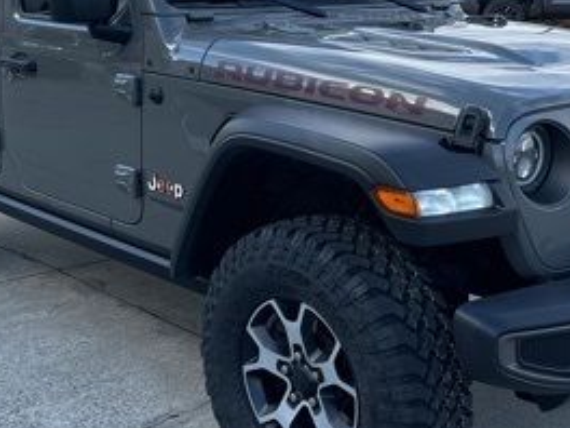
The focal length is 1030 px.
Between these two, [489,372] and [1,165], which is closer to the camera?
[489,372]

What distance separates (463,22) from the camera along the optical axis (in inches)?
156

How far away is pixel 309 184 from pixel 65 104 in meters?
1.17

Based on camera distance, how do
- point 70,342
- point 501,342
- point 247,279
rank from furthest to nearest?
point 70,342 → point 247,279 → point 501,342

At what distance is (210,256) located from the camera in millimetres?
3321

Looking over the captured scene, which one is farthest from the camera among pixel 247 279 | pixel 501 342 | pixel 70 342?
pixel 70 342

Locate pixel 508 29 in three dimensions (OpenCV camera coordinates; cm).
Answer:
(84, -70, 384)

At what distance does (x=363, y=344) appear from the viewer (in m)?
2.60

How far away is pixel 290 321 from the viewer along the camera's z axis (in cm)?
288

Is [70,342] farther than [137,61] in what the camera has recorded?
Yes

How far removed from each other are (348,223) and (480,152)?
0.42m

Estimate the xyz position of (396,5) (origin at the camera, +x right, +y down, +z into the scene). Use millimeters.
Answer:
(437, -820, 4004)

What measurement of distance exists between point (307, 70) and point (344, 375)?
0.86 m

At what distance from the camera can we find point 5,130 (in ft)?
13.9

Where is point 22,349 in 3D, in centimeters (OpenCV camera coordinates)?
(-104, 53, 413)

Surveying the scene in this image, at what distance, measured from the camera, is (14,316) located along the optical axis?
4483 millimetres

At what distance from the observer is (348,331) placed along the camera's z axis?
2630 millimetres

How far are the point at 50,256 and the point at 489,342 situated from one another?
3.38 m

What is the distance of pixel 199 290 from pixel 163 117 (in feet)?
1.91

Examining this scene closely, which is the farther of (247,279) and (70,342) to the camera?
(70,342)

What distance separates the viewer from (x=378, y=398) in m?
2.59

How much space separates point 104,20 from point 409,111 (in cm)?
127

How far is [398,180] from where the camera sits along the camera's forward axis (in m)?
2.49
